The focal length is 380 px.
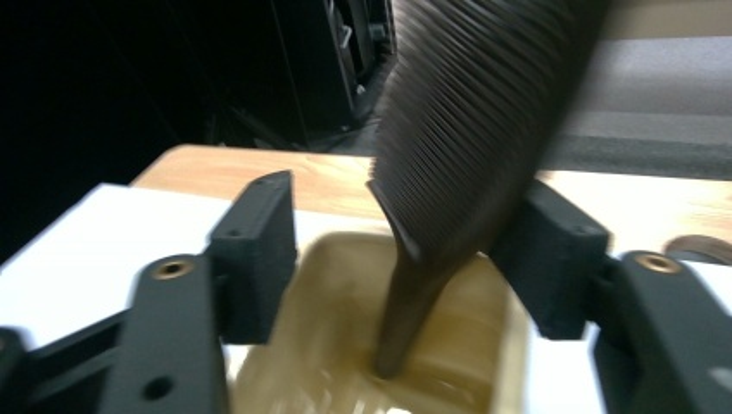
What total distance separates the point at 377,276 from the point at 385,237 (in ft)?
0.080

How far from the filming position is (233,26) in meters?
1.136

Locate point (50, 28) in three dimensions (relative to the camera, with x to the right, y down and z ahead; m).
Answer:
(-0.736, -0.417, 0.873)

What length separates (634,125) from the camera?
132.2cm

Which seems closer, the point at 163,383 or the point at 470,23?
the point at 163,383

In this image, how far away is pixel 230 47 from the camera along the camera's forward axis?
118.9cm

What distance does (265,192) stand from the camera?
0.093 m

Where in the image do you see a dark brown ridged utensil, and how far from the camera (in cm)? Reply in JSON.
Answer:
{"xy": [473, 112], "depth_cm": 7.8}

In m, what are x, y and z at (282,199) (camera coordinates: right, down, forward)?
(-0.020, -0.002, 0.092)

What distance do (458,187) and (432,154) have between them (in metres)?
0.010

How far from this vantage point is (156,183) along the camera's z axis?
0.424m

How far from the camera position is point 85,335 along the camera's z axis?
0.065 meters

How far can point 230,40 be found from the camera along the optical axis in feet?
3.836

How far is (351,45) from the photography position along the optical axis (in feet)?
4.986

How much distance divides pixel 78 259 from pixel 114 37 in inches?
37.04

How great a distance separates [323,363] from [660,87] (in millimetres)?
1811

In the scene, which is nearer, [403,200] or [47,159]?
[403,200]

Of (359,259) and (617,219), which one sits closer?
(359,259)
